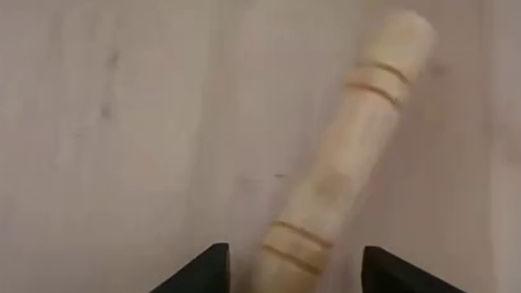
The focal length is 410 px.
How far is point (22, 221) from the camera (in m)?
0.105
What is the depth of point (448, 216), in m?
0.125
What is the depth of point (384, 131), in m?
0.116
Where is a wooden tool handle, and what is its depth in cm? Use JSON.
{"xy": [302, 235], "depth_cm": 10.4}
